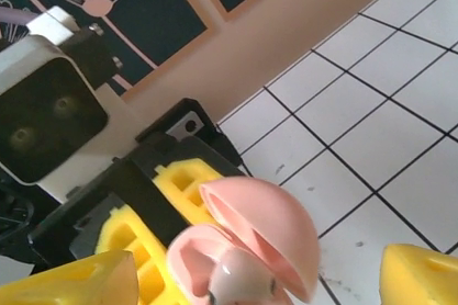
Question: Let me know the depth of the lid. (in centimetres)
Answer: about 11.3 centimeters

Question: The lid — real length? (in centimetres)
Answer: about 3.6 centimeters

